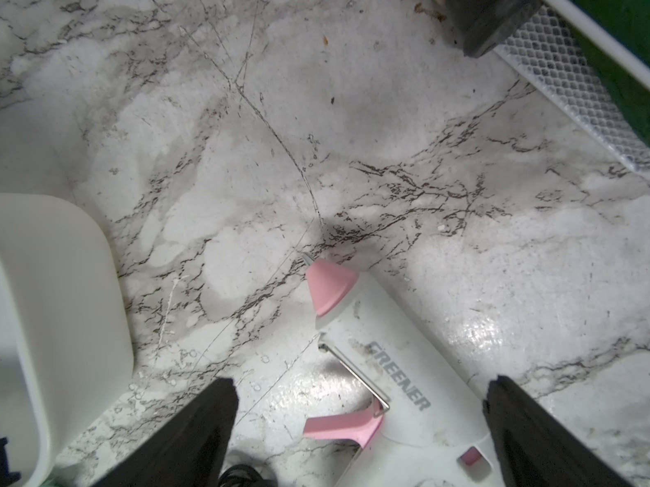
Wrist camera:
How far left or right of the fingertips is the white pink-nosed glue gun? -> 1.2 in to the right.
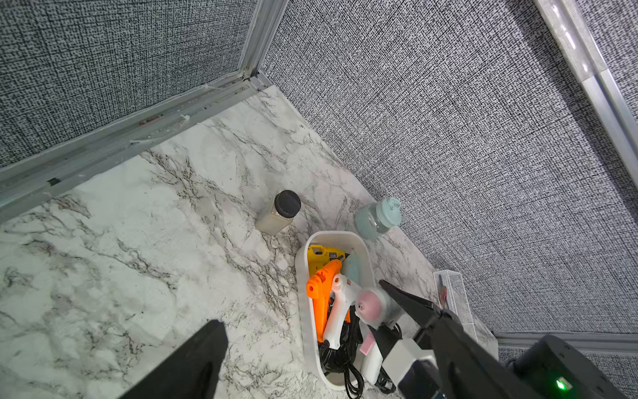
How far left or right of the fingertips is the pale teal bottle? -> 4.8 in to the right.
